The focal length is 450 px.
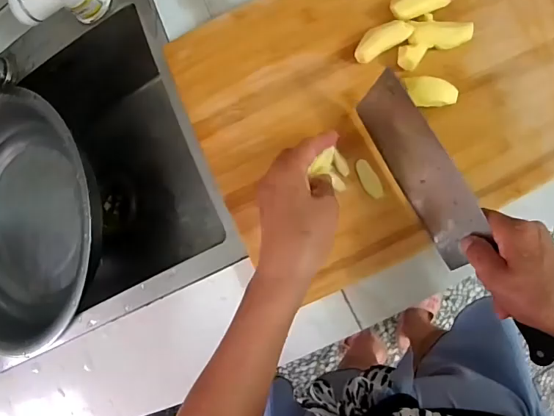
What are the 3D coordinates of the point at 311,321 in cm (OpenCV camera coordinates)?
(3.2, 11.1, 43.3)

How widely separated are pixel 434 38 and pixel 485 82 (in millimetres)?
65

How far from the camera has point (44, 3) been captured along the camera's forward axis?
0.43 meters

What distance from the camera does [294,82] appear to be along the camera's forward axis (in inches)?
16.52

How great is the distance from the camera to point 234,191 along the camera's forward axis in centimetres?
42.1

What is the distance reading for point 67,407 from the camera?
1.626ft

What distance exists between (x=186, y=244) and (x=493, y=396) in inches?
18.53

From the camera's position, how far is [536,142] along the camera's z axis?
37.4cm

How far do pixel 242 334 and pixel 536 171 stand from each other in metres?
0.30

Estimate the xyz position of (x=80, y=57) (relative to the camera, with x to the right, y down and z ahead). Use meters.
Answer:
(-0.354, -0.257, 0.716)

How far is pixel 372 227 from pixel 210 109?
0.623ft

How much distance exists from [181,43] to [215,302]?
10.57 inches

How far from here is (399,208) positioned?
0.40 metres

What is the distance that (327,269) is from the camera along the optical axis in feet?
1.34

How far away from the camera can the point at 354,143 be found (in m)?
0.41

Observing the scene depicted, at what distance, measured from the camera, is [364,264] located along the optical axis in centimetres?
40.2

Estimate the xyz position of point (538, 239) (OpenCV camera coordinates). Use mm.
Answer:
(182, 24, 279)
